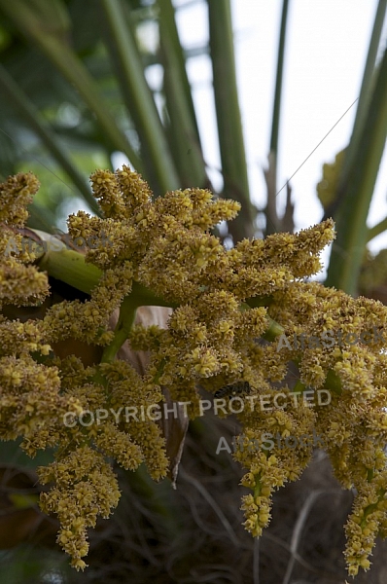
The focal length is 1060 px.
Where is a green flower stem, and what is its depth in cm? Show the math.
Location: (137, 296)
Endpoints: (38, 263), (273, 339)
Apparent span = sqrt((273 - 38)^2 + (339 - 263)^2) = 247 px
True span: about 9.5 cm
Depth = focal length * true span / apparent span = 1060 * 9.5 / 247 = 40.8 cm
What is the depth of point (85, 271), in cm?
40.6
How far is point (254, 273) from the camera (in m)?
0.38
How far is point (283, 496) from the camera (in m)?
0.53
